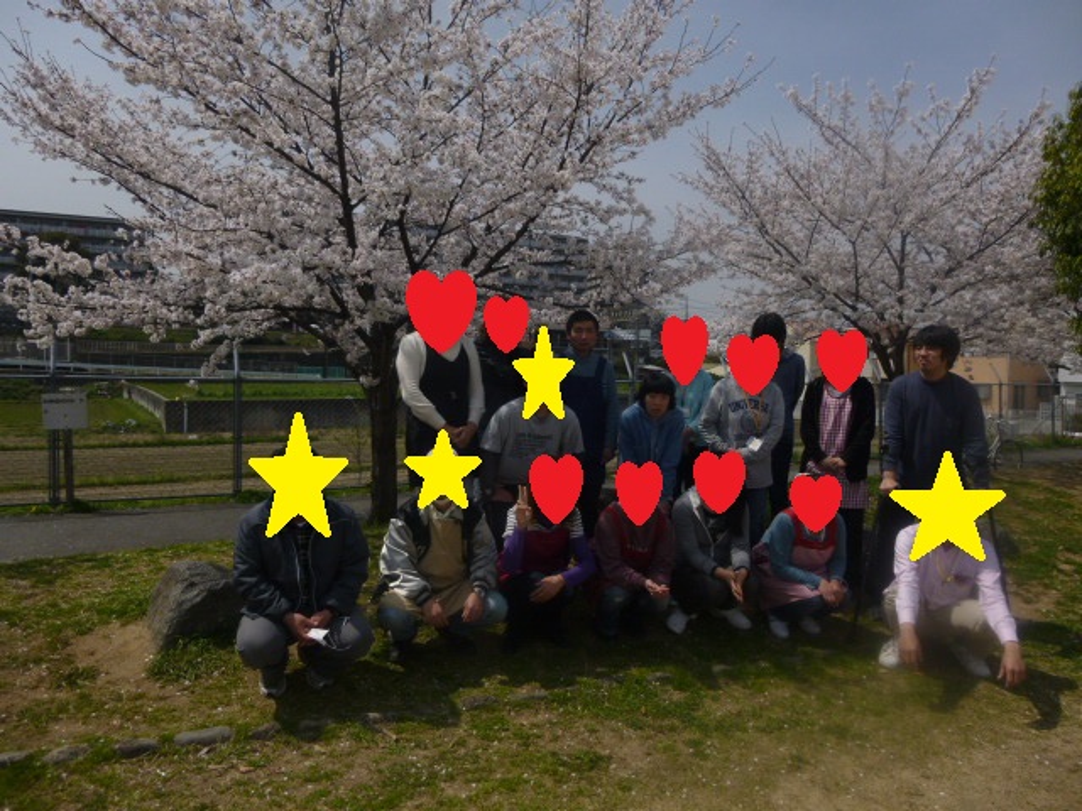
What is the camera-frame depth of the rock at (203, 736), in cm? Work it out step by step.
Opposite edges: (173, 743), (233, 732)
Actual span across the view ≈ 21.6 cm
Apparent span = sqrt((233 - 173)^2 + (743 - 732)^2) = 61 px
Focal length ≈ 780 px
Distance = focal length * actual span / apparent span = 780 * 21.6 / 61 = 276.2 cm
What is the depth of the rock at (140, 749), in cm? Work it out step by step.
Opposite edges: (114, 751), (160, 745)
Actual span across the view ≈ 15.6 cm
Apparent span = sqrt((160 - 114)^2 + (751 - 745)^2) = 46 px
Distance = focal length * actual span / apparent span = 780 * 15.6 / 46 = 264.5 cm
